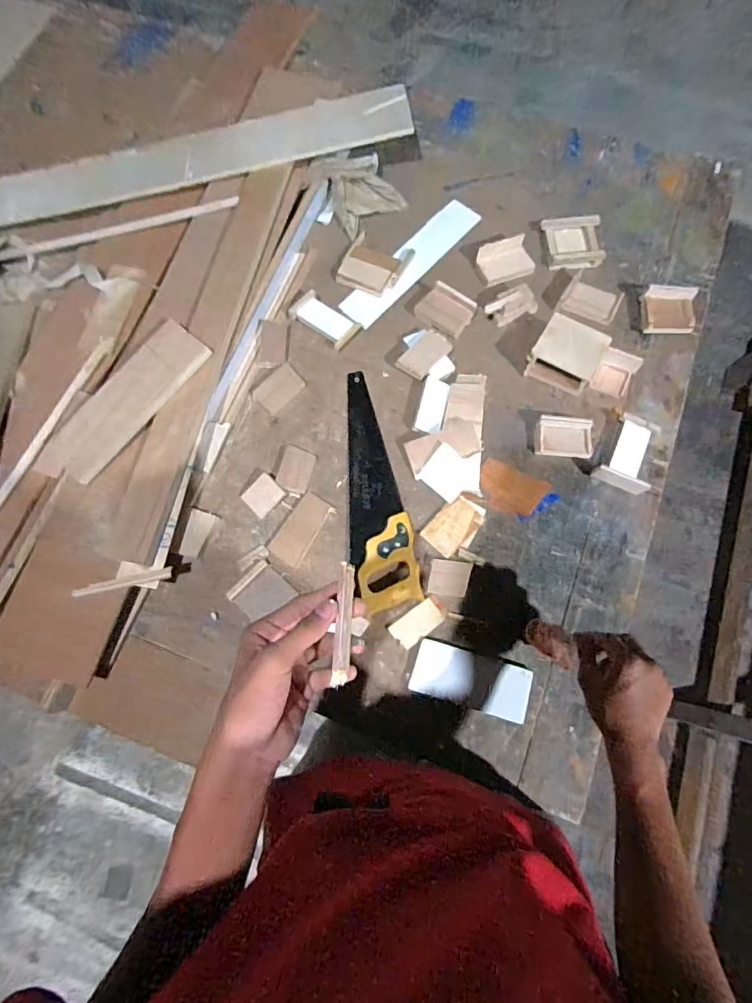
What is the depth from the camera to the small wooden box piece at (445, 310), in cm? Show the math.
Edges: (423, 297), (468, 325)
Actual size parallel to the image plane ≈ 9.6 cm
Size in pixels = sqrt((468 - 423)^2 + (325 - 297)^2) = 53 px
Focal length ≈ 480 px
Depth = focal length * actual size / size in pixels = 480 * 9.6 / 53 = 86.9 cm
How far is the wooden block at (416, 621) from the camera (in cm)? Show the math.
Edges: (394, 639), (437, 605)
Actual size parallel to the image plane ≈ 8.4 cm
Size in pixels = sqrt((437 - 394)^2 + (639 - 605)^2) = 55 px
Depth = focal length * actual size / size in pixels = 480 * 8.4 / 55 = 73.3 cm
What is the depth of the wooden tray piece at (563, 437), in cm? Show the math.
Edges: (534, 436), (592, 436)
Actual size parallel to the image plane ≈ 9.6 cm
Size in pixels = 592 - 534 = 58 px
Depth = focal length * actual size / size in pixels = 480 * 9.6 / 58 = 79.4 cm
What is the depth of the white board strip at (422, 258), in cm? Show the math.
Edges: (351, 319), (469, 208)
Actual size parallel to the image plane ≈ 30.8 cm
Size in pixels = sqrt((469 - 351)^2 + (319 - 208)^2) = 162 px
Depth = focal length * actual size / size in pixels = 480 * 30.8 / 162 = 91.3 cm
